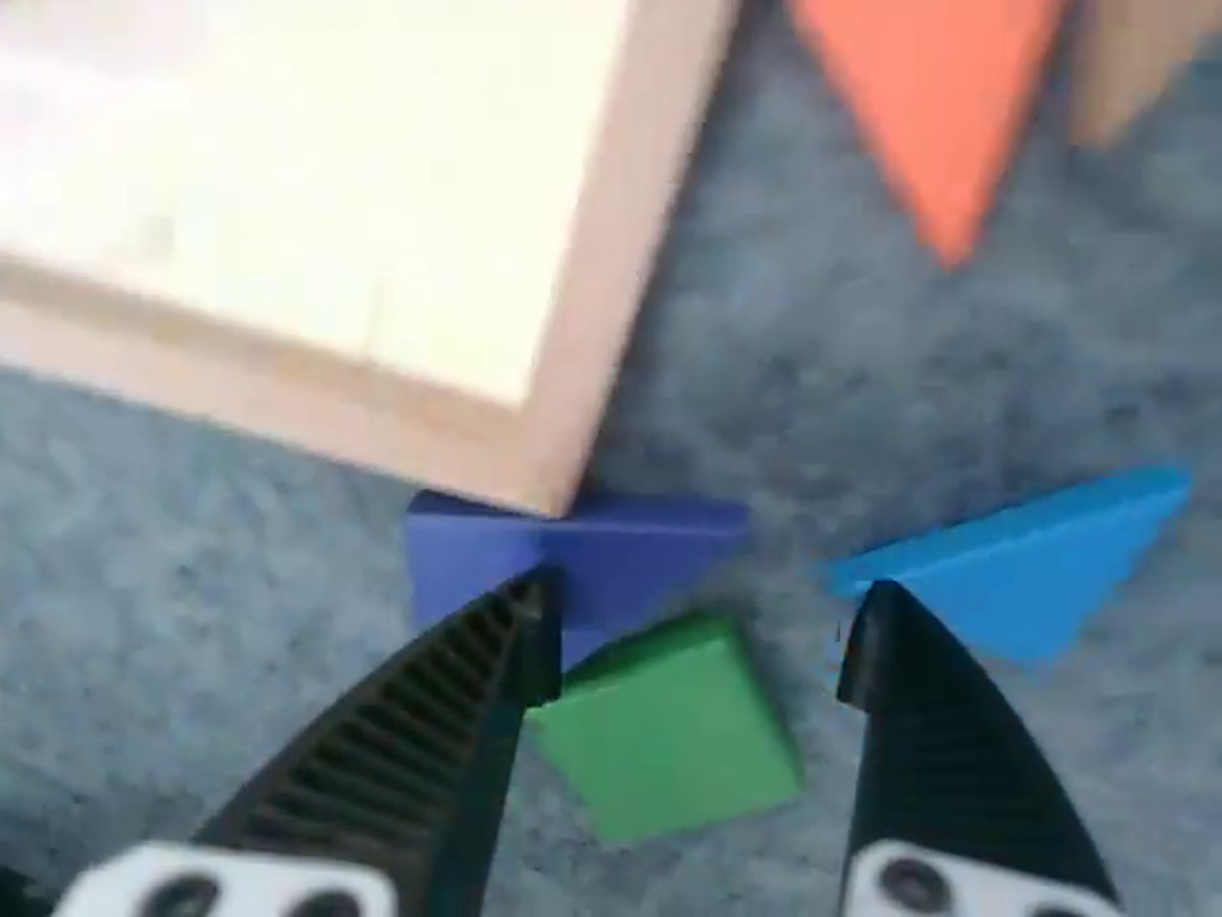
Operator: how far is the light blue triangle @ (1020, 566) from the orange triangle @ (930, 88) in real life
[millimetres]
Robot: About 66 mm.
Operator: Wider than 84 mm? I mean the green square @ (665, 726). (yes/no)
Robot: No.
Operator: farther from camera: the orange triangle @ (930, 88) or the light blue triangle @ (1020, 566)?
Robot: The light blue triangle.
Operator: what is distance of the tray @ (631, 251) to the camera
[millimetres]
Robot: About 99 mm.
